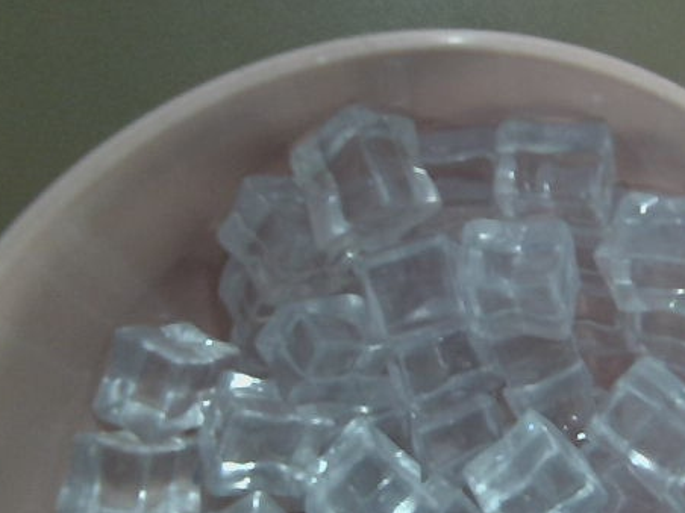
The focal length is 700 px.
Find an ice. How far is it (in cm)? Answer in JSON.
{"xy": [129, 486], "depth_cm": 15.9}
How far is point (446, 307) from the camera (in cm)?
16.8
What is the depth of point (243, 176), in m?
0.149
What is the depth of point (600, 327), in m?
0.177
